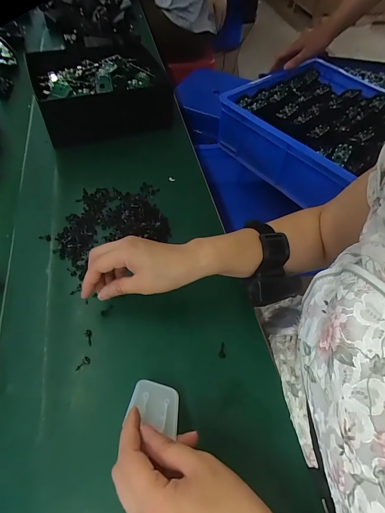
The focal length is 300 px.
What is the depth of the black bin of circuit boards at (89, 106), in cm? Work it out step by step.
Edges: (37, 102), (168, 78)
Actual size ≈ 25.7 cm
Apparent size = √((168 − 37)² + (102 − 78)²) = 133 px
Distance from the camera = focal length × actual size / apparent size = 300 × 25.7 / 133 = 58.0 cm
